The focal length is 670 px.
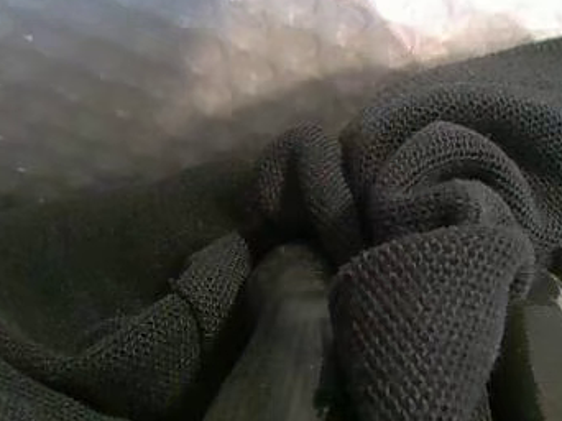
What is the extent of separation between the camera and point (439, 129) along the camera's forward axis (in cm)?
8.6

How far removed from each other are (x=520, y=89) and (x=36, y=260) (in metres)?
0.085

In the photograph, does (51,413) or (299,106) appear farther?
(299,106)

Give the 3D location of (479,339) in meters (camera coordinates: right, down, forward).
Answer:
(0.018, 0.012, 0.059)

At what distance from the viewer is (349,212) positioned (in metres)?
0.089

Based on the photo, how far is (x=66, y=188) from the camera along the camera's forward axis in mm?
141

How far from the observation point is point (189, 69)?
116 mm

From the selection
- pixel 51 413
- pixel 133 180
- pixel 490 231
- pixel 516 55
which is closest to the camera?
pixel 490 231

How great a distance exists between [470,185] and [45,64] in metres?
0.074

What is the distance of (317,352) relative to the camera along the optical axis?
0.064 m

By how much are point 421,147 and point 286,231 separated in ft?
0.083

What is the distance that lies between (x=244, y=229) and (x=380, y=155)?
0.029 m

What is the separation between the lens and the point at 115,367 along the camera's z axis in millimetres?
93

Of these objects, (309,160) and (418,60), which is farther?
(418,60)

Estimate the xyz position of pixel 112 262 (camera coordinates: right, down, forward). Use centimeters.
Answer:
(-2.9, 0.9, 11.7)

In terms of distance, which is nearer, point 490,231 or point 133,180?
point 490,231

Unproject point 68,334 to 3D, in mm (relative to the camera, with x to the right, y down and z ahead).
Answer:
(-34, 20, 109)

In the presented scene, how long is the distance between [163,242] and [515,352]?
0.068 m

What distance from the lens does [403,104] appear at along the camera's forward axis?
0.315 ft

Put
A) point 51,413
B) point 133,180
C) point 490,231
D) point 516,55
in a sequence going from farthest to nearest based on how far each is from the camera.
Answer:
point 133,180 > point 516,55 > point 51,413 > point 490,231

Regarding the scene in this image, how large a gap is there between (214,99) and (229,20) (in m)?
0.018

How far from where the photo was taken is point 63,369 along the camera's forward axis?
0.303ft

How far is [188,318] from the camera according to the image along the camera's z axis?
0.095 metres
